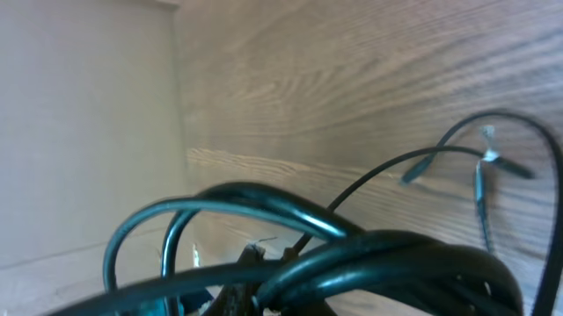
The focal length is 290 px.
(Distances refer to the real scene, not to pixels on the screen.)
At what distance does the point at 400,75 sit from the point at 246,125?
0.314 metres

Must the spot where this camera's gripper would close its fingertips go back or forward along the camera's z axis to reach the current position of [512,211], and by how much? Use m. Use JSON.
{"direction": "forward", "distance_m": 0.122}

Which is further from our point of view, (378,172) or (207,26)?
(207,26)

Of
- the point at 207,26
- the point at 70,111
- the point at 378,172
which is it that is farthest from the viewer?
the point at 70,111

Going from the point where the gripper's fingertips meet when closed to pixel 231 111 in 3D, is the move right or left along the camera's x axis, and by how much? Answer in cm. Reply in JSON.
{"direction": "left", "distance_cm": 9.5}

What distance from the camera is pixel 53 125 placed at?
0.669m

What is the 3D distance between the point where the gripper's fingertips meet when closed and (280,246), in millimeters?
414

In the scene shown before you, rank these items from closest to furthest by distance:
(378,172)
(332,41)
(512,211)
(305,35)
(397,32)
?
1. (512,211)
2. (397,32)
3. (378,172)
4. (332,41)
5. (305,35)

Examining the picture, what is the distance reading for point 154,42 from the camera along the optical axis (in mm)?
786

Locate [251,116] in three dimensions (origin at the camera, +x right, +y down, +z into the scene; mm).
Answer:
(-50, -73, 517)

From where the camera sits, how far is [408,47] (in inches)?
10.50

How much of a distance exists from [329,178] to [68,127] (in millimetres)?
664

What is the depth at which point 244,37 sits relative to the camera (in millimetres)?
500

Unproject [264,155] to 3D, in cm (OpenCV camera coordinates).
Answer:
(-2.6, -0.1, 49.7)

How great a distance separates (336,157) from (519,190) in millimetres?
184

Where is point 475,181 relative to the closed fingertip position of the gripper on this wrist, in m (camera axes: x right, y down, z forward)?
(0.163, -0.014, 0.140)

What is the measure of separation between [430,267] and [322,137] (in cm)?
30.9

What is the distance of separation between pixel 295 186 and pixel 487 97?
27.2 cm

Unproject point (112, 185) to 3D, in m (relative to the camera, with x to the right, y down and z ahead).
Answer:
(-0.441, 0.077, 0.749)

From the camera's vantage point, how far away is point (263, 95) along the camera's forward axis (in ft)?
1.560

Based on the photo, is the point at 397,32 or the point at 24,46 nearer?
the point at 397,32

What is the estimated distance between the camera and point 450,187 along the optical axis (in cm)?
25.1

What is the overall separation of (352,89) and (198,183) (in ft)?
1.921

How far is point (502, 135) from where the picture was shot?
216 mm

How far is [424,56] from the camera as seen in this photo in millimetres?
256

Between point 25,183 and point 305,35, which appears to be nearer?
point 305,35

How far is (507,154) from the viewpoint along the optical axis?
215 millimetres
